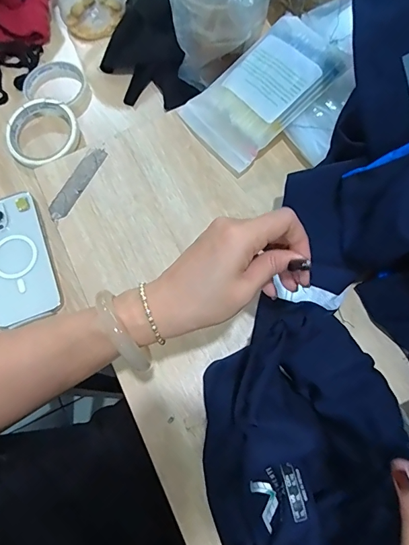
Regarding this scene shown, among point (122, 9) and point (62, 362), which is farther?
point (122, 9)

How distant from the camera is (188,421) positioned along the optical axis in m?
0.376

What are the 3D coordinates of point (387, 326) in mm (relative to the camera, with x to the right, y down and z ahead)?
(182, 54, 393)

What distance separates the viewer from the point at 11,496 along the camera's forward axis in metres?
0.385

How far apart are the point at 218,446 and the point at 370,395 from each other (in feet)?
0.427

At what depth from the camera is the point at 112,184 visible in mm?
462

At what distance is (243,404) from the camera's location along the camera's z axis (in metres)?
0.314

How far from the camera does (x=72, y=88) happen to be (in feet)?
1.893

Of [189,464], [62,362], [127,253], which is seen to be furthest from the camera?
[127,253]

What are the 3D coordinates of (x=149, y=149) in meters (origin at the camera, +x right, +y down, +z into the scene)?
(-0.067, -0.148, 0.476)

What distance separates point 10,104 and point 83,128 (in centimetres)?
11.8

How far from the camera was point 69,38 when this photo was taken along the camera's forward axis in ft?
1.948

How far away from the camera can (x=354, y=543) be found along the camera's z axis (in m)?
0.282

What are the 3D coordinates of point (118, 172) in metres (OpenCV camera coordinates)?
(-0.101, -0.118, 0.466)

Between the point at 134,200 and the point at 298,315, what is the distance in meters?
0.235

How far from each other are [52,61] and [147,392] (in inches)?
19.60

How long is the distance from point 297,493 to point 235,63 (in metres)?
0.454

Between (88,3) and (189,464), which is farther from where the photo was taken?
(88,3)

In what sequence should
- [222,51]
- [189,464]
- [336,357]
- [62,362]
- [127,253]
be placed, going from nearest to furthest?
[62,362] → [336,357] → [189,464] → [127,253] → [222,51]

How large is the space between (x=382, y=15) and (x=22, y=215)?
42.8 centimetres

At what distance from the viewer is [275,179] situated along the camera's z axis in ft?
1.479

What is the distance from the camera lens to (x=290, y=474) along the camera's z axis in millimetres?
305

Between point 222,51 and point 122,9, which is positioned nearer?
point 222,51
